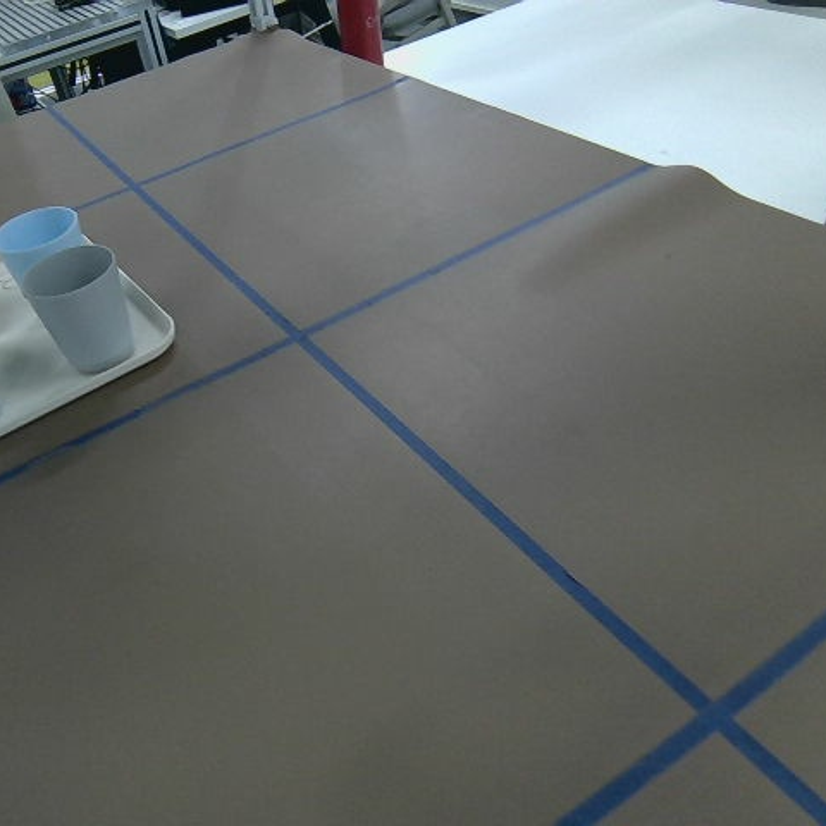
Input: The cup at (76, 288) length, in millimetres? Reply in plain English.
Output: Somewhere around 100 mm.
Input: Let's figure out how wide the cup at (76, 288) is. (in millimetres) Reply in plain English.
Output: 68 mm
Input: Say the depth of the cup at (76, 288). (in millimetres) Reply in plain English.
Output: Roughly 659 mm from the viewpoint.
